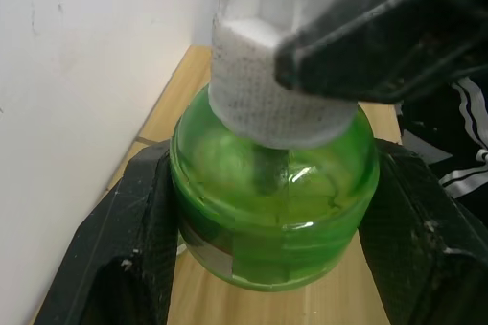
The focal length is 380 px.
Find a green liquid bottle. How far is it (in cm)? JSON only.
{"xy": [275, 201], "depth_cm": 6.2}
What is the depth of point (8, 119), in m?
0.253
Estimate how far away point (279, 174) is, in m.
0.062
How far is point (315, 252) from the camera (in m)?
0.068
